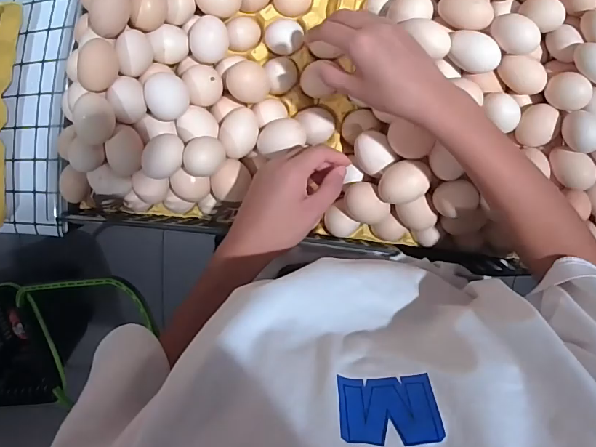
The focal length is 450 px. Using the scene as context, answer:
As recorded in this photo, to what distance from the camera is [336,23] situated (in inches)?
13.44

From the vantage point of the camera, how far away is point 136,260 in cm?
145.3

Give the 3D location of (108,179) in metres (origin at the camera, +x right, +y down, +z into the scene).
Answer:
(-0.211, -0.054, 0.462)

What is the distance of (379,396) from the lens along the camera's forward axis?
219 mm

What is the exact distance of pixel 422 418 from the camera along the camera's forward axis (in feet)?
0.665

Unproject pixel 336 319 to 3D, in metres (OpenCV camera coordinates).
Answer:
(0.025, 0.063, 0.288)

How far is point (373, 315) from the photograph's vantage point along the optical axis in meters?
0.305

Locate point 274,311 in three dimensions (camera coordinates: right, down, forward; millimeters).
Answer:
(-15, 53, 269)

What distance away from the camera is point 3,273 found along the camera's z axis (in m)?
1.427

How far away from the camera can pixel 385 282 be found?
32.9 cm

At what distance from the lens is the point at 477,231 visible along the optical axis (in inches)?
18.61

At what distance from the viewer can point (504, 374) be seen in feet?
0.724
